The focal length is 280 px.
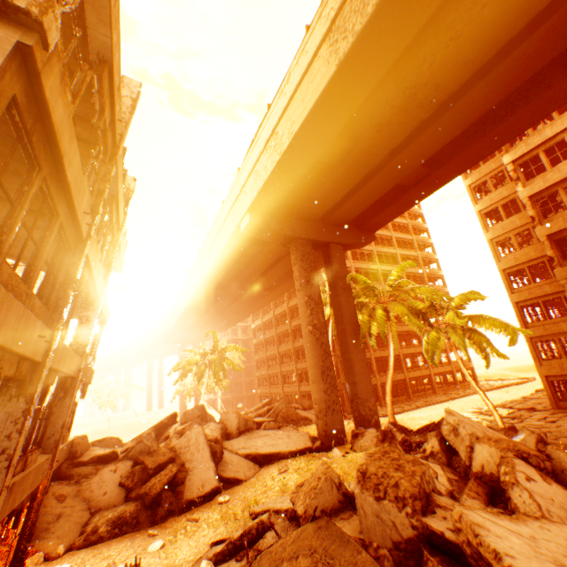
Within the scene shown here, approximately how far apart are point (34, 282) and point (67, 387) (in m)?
6.41

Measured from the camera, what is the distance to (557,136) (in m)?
18.4

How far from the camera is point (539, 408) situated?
72.5 feet

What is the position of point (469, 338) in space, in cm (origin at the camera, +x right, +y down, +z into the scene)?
(1019, 302, 1548)

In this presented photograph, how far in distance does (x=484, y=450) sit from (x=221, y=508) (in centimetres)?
876

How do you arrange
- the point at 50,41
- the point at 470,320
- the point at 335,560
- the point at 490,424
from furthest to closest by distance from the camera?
the point at 490,424 > the point at 470,320 > the point at 50,41 > the point at 335,560

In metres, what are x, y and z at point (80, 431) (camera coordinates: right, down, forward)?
(-43.41, 31.50, 60.53)

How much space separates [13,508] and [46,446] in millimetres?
3373

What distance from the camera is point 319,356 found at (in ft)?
58.9

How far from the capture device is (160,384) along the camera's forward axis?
74562 mm

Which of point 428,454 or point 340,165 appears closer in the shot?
point 428,454

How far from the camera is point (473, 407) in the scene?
25.5 m

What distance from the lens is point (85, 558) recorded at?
8.16 metres

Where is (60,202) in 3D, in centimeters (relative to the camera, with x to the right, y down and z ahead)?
(-426, -155, 543)

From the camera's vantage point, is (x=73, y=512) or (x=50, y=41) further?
(x=73, y=512)

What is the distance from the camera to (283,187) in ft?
55.9

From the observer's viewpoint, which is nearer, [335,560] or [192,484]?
[335,560]

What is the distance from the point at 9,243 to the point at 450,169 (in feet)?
67.6

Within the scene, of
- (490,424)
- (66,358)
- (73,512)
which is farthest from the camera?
(490,424)

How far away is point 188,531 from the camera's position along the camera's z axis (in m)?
9.18

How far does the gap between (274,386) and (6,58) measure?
158 ft

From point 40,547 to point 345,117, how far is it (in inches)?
739

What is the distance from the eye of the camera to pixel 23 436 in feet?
18.5
